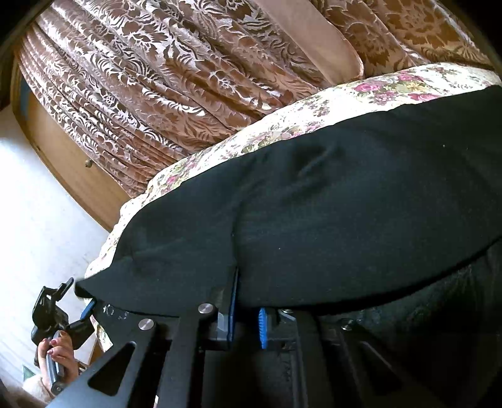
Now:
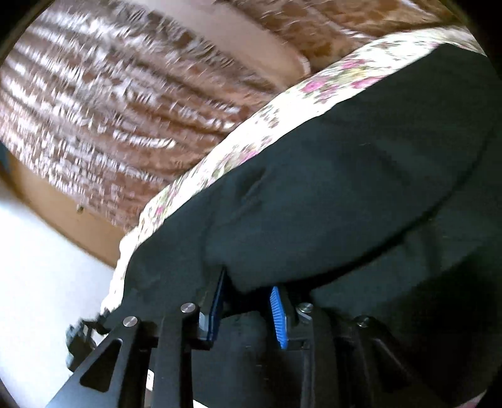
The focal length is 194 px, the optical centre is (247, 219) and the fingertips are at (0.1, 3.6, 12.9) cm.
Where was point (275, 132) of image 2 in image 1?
[325, 119]
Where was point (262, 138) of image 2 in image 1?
[308, 123]
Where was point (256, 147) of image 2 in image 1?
[301, 129]
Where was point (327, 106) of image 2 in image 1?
[388, 106]
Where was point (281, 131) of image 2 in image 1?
[333, 120]
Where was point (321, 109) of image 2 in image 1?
[380, 108]
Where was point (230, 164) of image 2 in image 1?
[267, 142]
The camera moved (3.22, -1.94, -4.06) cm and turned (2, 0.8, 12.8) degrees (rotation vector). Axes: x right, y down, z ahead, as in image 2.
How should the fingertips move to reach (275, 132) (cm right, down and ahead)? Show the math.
Match in image 1: (325, 119)
Lens distortion: too large to triangulate
Estimated depth ≈ 29.7 cm
Right of the camera ≈ 4.7 cm
Down from the camera ≈ -14.5 cm
From the fingertips = (right, down, depth) - fingertips = (4.7, -14.5, 29.7) - (0.1, 3.6, 12.9) = (4.6, -18.1, 16.8) cm
Between the fingers? no
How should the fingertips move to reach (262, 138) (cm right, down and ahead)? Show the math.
Match in image 1: (308, 123)
Lens distortion: too large to triangulate
Estimated depth ≈ 31.4 cm
Right of the camera ≈ 2.7 cm
Down from the camera ≈ -14.0 cm
From the fingertips = (right, down, depth) - fingertips = (2.7, -14.0, 31.4) - (0.1, 3.6, 12.9) = (2.6, -17.6, 18.5) cm
Between the fingers? no
